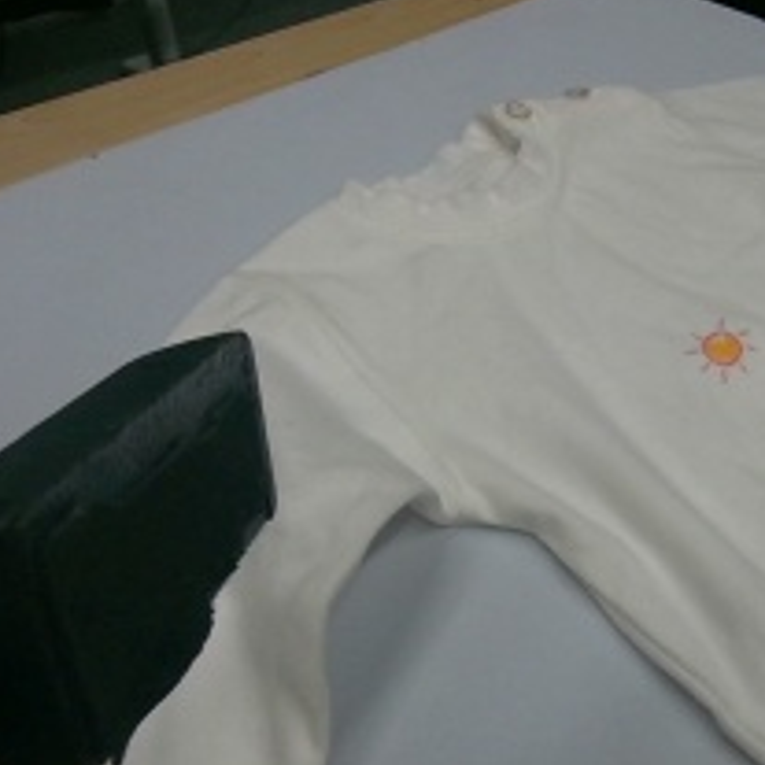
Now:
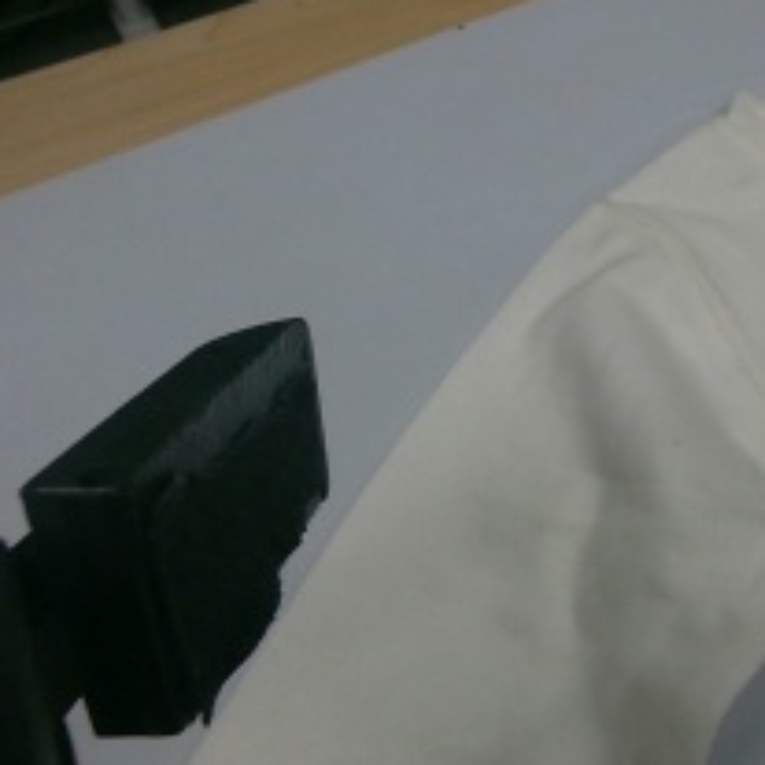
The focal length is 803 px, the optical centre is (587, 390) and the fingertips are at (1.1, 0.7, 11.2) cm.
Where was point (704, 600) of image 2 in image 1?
[312, 525]
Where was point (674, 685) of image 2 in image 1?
[294, 592]
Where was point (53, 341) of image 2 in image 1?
out of view
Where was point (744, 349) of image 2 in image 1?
[360, 362]
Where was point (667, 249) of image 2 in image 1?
[288, 300]
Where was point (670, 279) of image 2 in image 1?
[293, 320]
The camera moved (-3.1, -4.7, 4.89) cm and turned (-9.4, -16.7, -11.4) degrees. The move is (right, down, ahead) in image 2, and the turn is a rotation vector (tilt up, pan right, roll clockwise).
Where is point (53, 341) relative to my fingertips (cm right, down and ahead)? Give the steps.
In image 1: out of view, so can't triangulate
Estimated depth ≈ 22.0 cm
Right of the camera ≈ -14.8 cm
Down from the camera ≈ -1.3 cm
From the fingertips = (right, down, depth) − fingertips = (-14.8, -1.3, 22.0) − (1.1, 0.7, 11.2) = (-15.9, -2.0, 10.8) cm
Between the fingers? no
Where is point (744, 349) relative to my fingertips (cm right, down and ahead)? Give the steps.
In image 1: (360, 362)
Lens distortion: small
With the camera's turn undone = (360, 362) rotated by (9.4, 16.7, 11.4) degrees = (619, 211)
Parallax in y = 211 − 349 = -138 px
Pixels from centre = 211 − 390 = -179 px
Depth = (focal length × move down − pixels from centre × move ahead) / parallax = (803 × (-4.7) − (-179) × 4.89) / (-138) = (-3774.1 − (-875.31)) / (-138) = -2898.79 / (-138) = 21.0 cm
Right of the camera = (x − centre x) × depth / focal length = (744 − 587) × 21.0 / 803 = 4.1 cm
Down from the camera = (y − centre y) × depth / focal length = (349 − 390) × 21.0 / 803 = -1.1 cm
From the fingertips = (right, down, depth) − fingertips = (4.1, -1.1, 21.0) − (1.1, 0.7, 11.2) = (3.0, -1.8, 9.8) cm
Between the fingers? no
